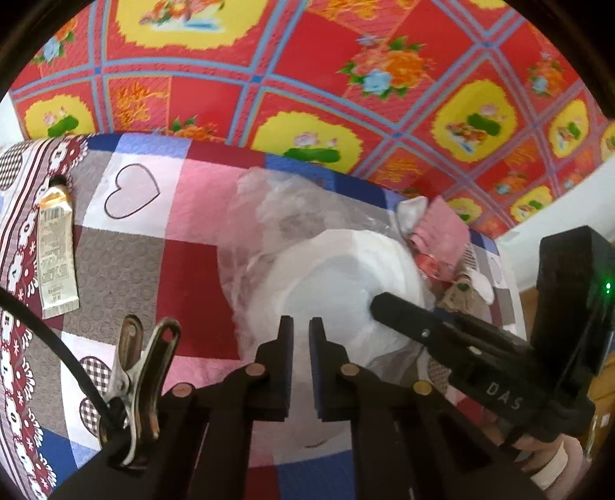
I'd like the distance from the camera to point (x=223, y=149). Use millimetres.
I'd say 196 millimetres.
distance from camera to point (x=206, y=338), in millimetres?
Approximately 138 millimetres.
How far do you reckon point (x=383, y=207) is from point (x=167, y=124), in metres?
0.249 metres or so.
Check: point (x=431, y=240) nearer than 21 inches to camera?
Yep
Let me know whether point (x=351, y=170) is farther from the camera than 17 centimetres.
Yep
